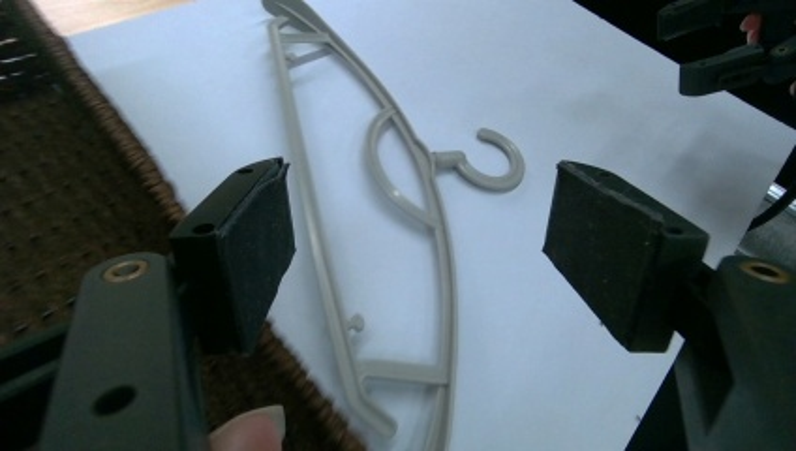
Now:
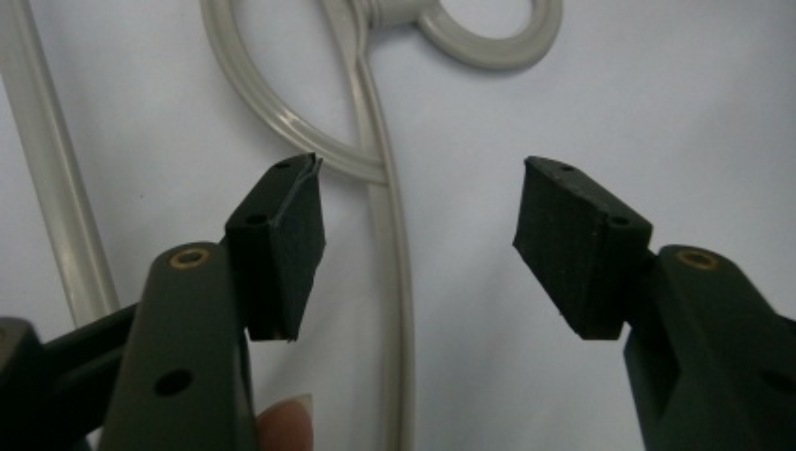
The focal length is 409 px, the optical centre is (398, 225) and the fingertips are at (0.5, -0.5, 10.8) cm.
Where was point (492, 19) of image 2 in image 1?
[491, 168]
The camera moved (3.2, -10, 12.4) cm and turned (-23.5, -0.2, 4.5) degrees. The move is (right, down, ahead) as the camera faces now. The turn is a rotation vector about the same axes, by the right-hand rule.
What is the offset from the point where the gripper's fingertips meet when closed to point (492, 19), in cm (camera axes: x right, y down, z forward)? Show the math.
In image 1: (491, 168)
Lens distortion: small
With the camera's turn undone = (491, 168) rotated by (23.5, 0.2, -4.5) degrees = (495, -34)
Disparity in y = -34 - 19 = -53 px
Pixels from centre = -34 - 225 = -259 px
Depth = (focal length * move down - pixels from centre * move ahead) / disparity = (409 * (-10) - (-259) * 12.4) / (-53) = (-4090 - (-3211.6)) / (-53) = -878.4 / (-53) = 16.6 cm
Right of the camera = (x - centre x) * depth / focal length = (492 - 398) * 16.6 / 409 = 3.8 cm
Down from the camera = (y - centre y) * depth / focal length = (19 - 225) * 16.6 / 409 = -8.4 cm
Offset = (right, down, depth) - fingertips = (3.8, -8.4, 16.6) - (0.5, -0.5, 10.8) = (3.3, -7.9, 5.8) cm
Between the fingers? no
